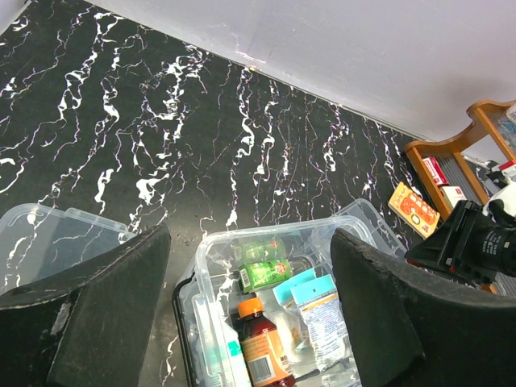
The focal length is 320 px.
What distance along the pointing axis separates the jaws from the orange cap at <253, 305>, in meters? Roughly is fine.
0.06
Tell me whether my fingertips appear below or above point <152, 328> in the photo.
above
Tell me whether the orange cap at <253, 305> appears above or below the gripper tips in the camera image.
below
